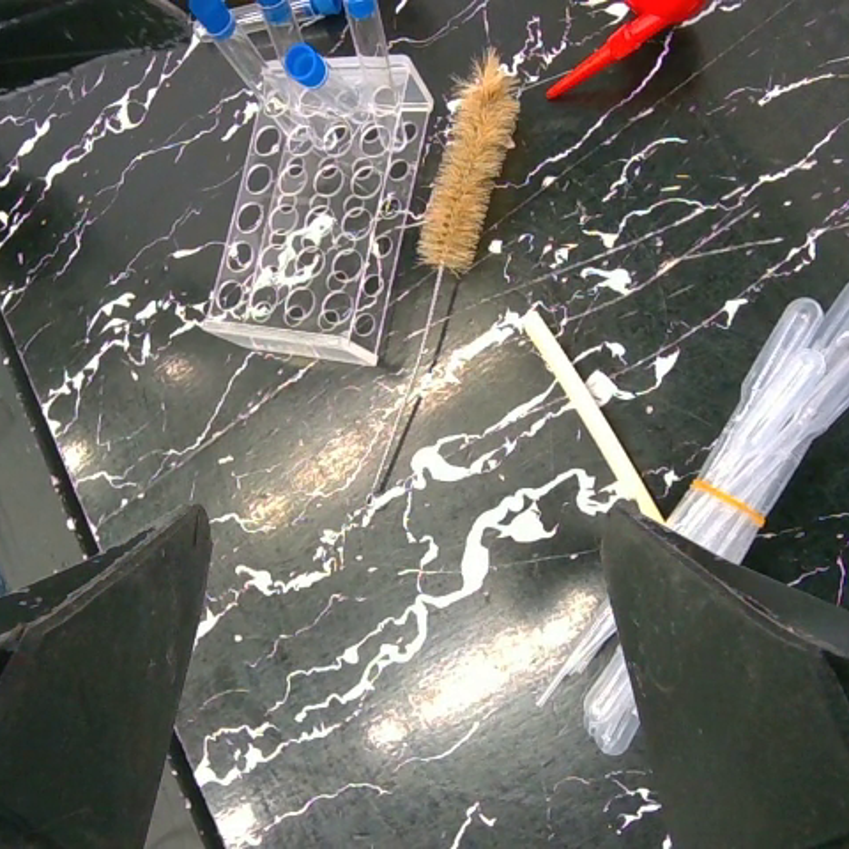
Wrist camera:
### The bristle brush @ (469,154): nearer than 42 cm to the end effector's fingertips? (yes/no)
yes

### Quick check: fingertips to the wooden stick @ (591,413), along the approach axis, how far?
10.1 cm along the approach axis.

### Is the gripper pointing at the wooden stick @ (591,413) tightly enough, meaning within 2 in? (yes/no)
no

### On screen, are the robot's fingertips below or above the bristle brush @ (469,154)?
The robot's fingertips appear below the bristle brush @ (469,154) in the 2D image.

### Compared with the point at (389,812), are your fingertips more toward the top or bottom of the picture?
The fingertips are closer to the top edge than the point at (389,812).

